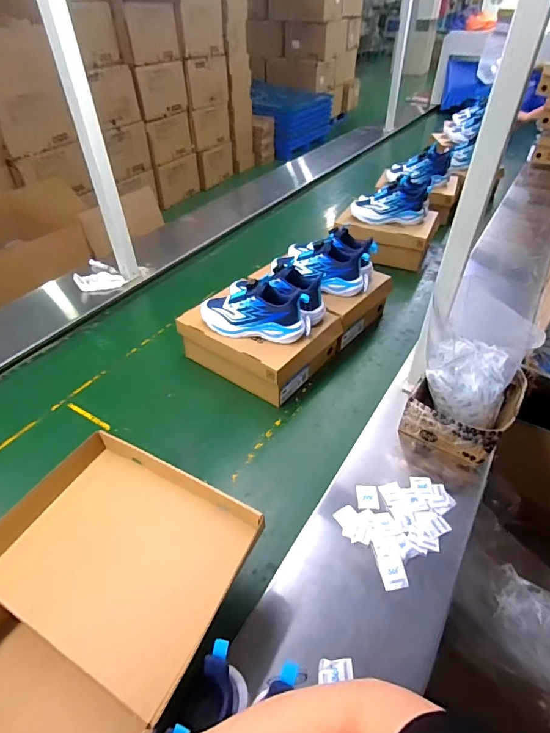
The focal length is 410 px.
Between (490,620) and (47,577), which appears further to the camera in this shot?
(490,620)

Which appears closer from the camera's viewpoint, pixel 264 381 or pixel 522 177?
pixel 264 381

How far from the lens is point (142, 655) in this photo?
47.9 centimetres

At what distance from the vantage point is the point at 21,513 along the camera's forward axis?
576 mm

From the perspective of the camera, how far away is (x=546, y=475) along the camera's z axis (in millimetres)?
1019

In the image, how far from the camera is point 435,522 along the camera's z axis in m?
0.655

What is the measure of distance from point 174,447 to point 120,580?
29.3 centimetres

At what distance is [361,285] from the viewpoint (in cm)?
102.3

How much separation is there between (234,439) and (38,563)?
1.277 ft

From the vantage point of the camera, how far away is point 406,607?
1.864ft

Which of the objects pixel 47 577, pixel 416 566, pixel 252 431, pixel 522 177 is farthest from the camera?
pixel 522 177

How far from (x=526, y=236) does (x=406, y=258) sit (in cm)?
64.4

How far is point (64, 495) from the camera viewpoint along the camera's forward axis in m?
0.604

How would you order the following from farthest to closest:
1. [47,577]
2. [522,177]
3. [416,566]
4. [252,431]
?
[522,177] → [252,431] → [416,566] → [47,577]

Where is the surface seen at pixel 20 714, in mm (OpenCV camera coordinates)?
(-315, 432, 491)

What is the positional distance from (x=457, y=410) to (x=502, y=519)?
17.73 inches

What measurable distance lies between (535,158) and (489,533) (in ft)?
6.599

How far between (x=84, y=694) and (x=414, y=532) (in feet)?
1.675

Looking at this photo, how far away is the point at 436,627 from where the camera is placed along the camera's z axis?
54.4 cm

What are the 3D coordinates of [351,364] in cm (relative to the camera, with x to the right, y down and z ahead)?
(19.0, -0.2, 102.4)

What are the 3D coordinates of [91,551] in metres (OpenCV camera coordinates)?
(-0.256, 0.260, 0.562)

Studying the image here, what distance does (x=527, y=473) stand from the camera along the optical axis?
1.050m

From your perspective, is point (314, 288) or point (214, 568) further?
point (314, 288)
